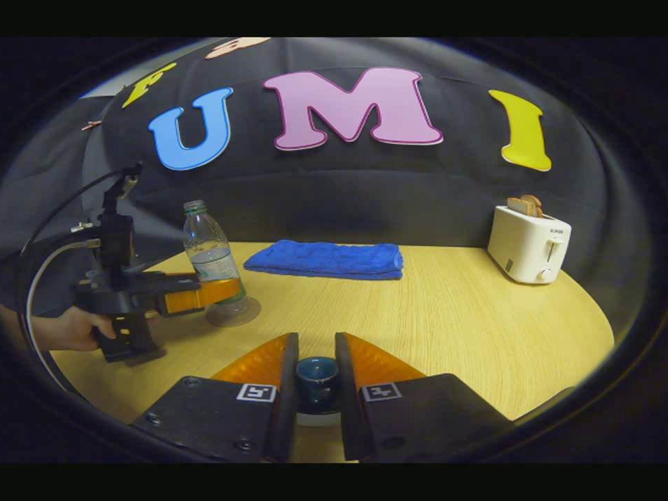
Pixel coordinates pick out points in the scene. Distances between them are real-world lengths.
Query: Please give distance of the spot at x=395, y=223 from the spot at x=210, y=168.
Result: Roughly 53.7 cm
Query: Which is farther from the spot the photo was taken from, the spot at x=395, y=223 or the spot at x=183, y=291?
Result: The spot at x=395, y=223
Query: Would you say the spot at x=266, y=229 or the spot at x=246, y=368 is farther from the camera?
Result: The spot at x=266, y=229
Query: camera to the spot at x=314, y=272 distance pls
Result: Roughly 44.2 cm
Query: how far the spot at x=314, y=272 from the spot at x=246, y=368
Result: Roughly 36.0 cm
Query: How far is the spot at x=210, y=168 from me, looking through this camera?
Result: Roughly 47.2 cm
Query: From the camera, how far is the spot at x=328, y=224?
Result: Roughly 55.7 cm
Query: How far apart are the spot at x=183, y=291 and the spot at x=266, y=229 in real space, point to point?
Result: Roughly 42.6 cm
